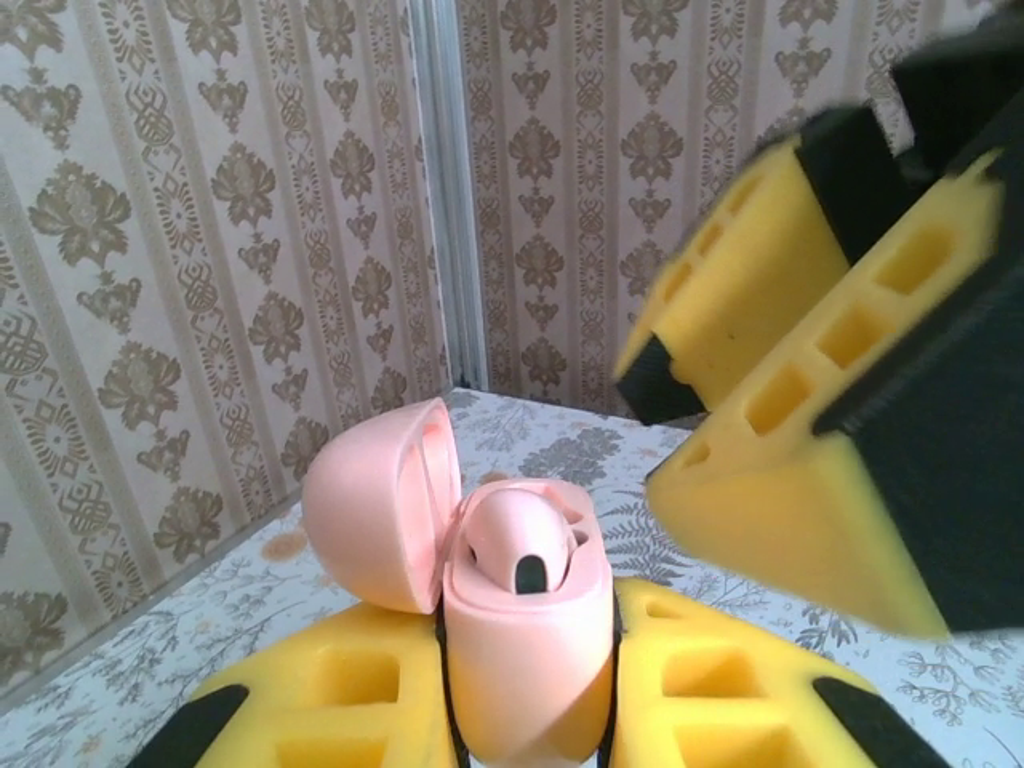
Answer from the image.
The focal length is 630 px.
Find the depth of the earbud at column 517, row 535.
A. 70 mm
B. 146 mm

A

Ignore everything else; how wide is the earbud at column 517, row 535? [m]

0.013 m.

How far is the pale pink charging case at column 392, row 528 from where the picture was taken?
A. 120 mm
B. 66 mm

B

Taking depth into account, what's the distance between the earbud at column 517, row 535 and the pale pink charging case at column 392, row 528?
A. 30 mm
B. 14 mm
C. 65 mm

B

